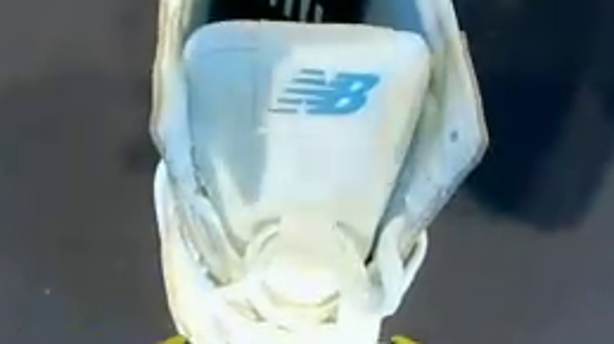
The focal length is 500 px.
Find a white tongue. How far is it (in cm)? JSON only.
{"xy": [302, 110], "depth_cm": 12.9}
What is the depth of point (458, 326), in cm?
27.4
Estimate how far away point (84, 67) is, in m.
0.229
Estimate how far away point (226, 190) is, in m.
0.145
